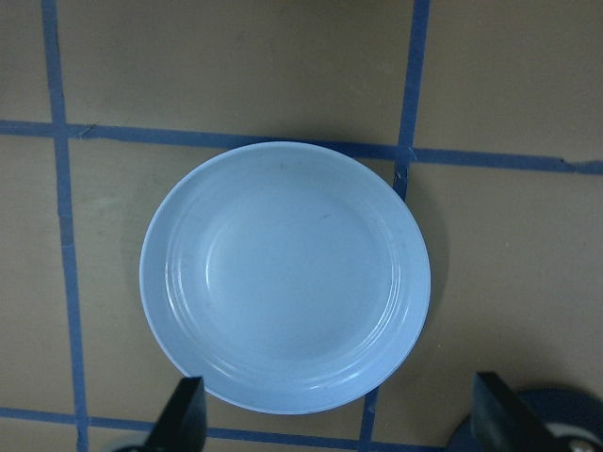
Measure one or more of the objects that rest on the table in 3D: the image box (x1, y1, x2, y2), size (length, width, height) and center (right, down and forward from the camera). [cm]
1. light blue plate: [139, 142, 430, 414]; [19.5, 19.4, 2.2]; [-1.2, 4.1, 31.2] cm

